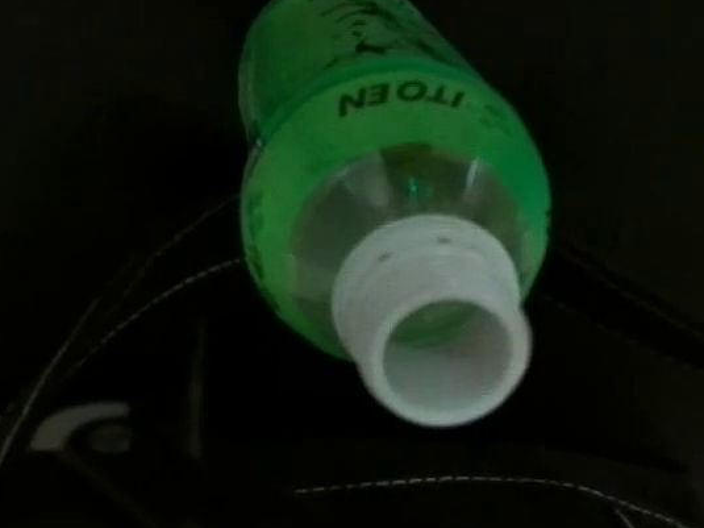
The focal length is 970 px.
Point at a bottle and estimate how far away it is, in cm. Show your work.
Location: (396, 190)
Edges: (275, 310), (497, 93)
Size in the image = sqrt((497 - 275)^2 + (310 - 93)^2) = 310 px
Real size ≈ 6.2 cm
Distance = focal length * real size / size in the image = 970 * 6.2 / 310 = 19.4 cm
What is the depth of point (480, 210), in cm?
17.7
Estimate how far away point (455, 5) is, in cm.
33.4
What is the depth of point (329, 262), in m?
0.178
